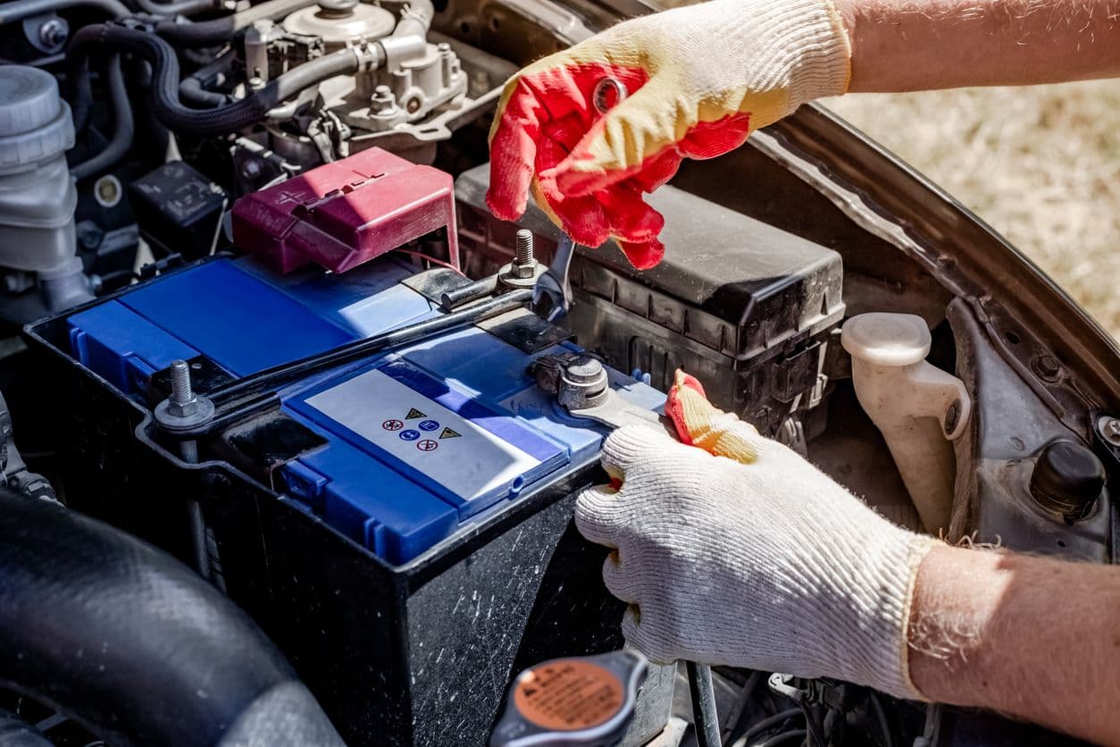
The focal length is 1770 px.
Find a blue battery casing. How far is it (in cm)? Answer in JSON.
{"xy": [369, 407], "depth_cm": 97.6}
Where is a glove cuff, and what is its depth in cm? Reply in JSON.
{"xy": [900, 624], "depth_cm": 88.4}
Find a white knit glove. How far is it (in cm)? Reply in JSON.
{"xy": [750, 560], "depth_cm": 91.8}
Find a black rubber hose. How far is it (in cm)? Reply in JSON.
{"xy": [171, 79], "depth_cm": 121.8}
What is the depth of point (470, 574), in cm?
91.3
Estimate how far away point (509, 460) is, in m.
0.938
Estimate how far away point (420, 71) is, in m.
1.246
